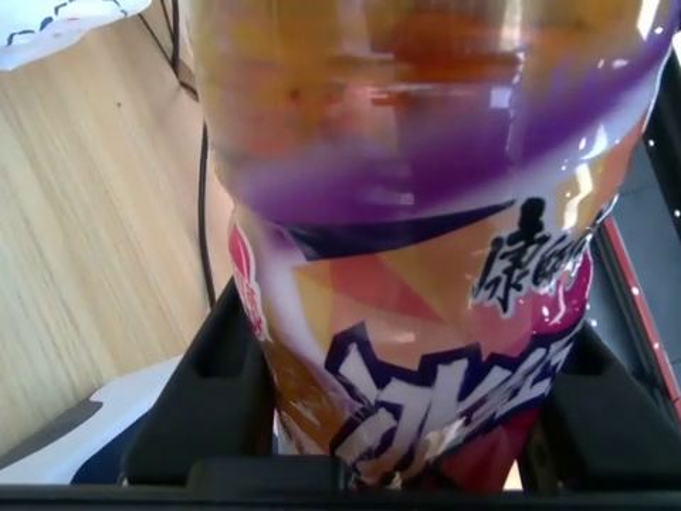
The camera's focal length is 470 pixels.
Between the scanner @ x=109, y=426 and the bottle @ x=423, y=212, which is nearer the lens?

The bottle.

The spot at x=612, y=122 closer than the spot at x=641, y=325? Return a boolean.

True

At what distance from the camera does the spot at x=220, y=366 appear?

82 mm.

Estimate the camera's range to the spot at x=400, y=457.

76 mm.

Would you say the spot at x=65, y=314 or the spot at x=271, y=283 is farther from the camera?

The spot at x=65, y=314.

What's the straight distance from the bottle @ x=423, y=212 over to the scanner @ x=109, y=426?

133 mm.

